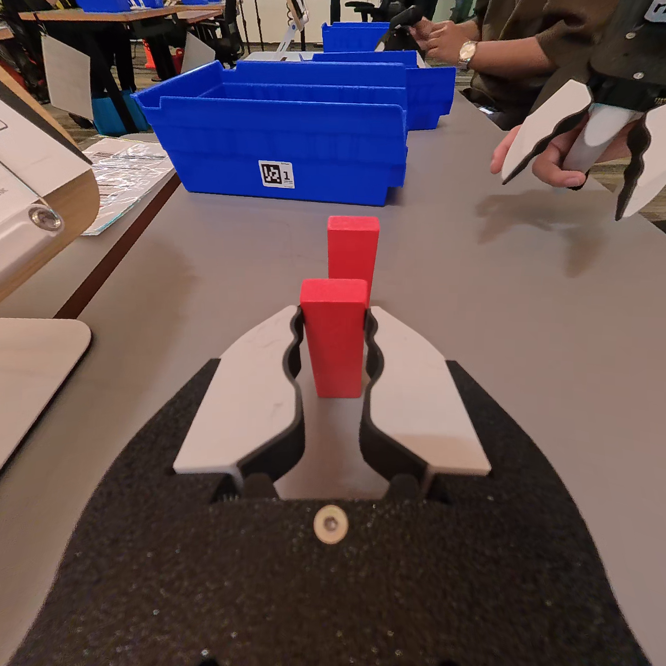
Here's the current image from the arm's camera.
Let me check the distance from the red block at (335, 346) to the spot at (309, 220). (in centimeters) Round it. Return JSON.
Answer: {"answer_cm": 24}
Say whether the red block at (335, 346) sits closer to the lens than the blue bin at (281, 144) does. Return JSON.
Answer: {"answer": true}
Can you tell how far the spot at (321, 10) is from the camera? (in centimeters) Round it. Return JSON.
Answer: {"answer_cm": 485}
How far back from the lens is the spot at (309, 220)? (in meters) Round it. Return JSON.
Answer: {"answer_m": 0.33}
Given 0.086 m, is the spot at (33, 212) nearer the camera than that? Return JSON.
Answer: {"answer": false}
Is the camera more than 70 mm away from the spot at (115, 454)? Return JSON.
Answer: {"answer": true}
